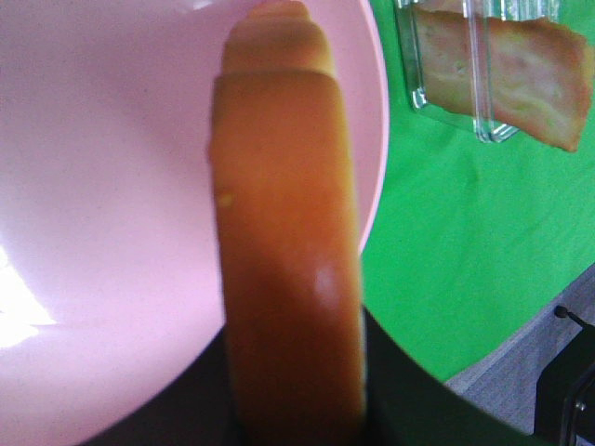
Question: If I'm looking through this camera, how far away is the spot at pixel [68, 89], in cm? Return JSON.
Answer: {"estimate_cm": 14.3}

Question: Find the plate. Give the pixel, then the depth in cm. Return JSON.
Answer: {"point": [103, 186], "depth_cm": 15.9}

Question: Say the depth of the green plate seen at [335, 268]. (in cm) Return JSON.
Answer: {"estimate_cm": null}

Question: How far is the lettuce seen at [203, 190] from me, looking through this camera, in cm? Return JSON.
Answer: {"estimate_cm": null}

